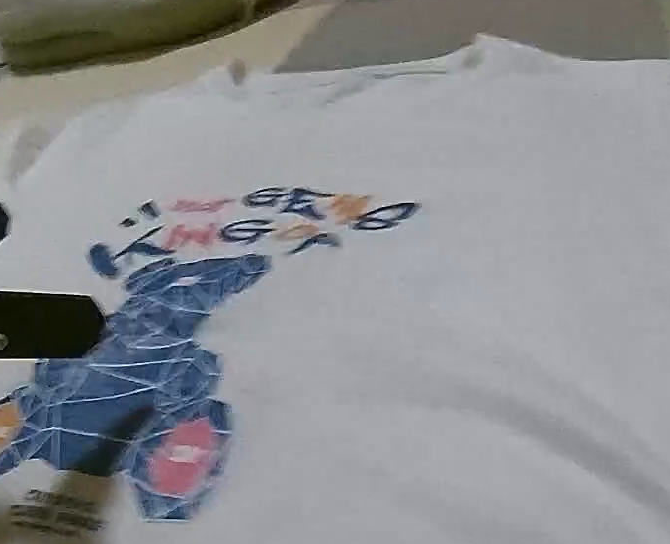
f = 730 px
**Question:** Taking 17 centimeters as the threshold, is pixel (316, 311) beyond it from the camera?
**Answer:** yes

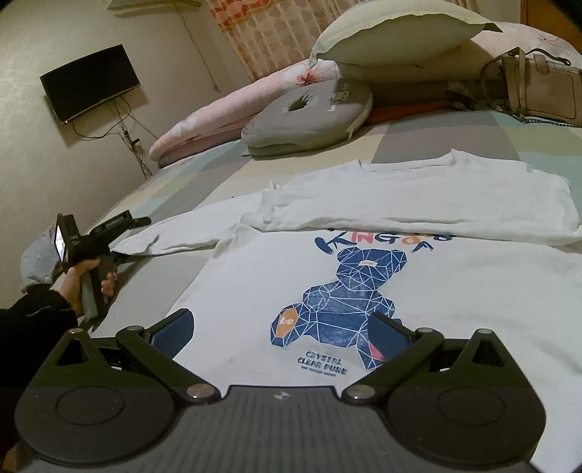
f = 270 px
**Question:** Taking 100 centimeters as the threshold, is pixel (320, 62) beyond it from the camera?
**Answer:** no

